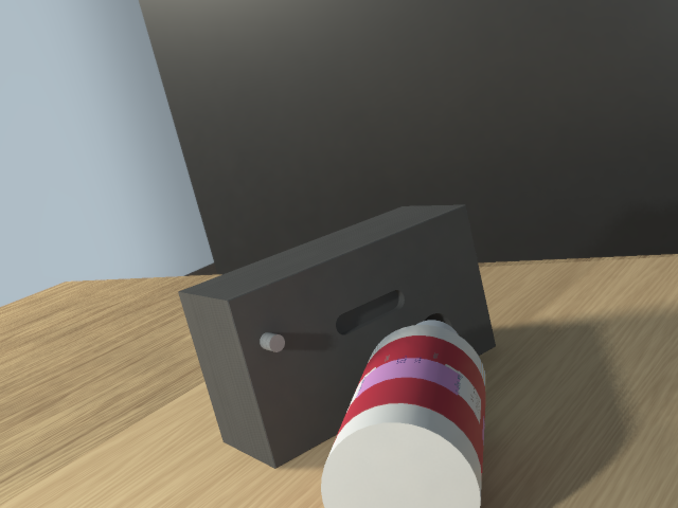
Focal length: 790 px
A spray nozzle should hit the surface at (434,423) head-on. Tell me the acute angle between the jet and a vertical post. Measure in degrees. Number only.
37
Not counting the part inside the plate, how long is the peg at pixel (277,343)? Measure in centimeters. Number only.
1
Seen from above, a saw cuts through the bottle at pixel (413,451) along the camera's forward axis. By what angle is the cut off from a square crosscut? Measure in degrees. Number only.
78
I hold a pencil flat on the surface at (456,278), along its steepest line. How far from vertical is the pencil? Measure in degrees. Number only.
0
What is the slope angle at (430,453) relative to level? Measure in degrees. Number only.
90
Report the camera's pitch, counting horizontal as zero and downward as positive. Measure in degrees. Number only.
12
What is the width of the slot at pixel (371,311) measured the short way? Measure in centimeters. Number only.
1
